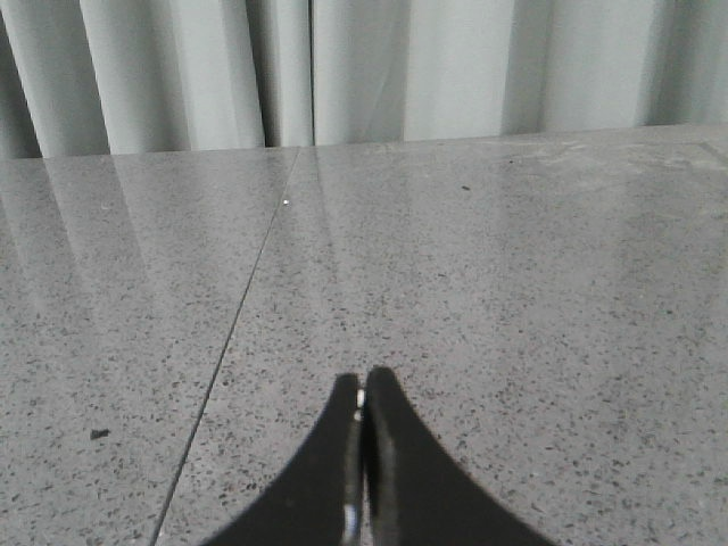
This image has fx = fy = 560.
**Out of the spot at (695, 213) and the spot at (671, 276), which is closer in? Answer in a sentence.**
The spot at (671, 276) is closer to the camera.

**As seen in the photo, which lies farther from the camera: the spot at (54, 29) or the spot at (387, 431)? Tell me briefly.**
the spot at (54, 29)

**Between the spot at (695, 213) and the spot at (54, 29), how far is it? Tell me briefly.**
Roughly 689 millimeters.

**If I'm looking through this camera, how far away is the spot at (104, 167)? Answer in a sentence.**
The spot at (104, 167) sits about 629 millimeters away.

**Estimate the depth separation of the spot at (582, 22) relative to the spot at (680, 297). Tell me briefly.**
About 319 millimeters further away.

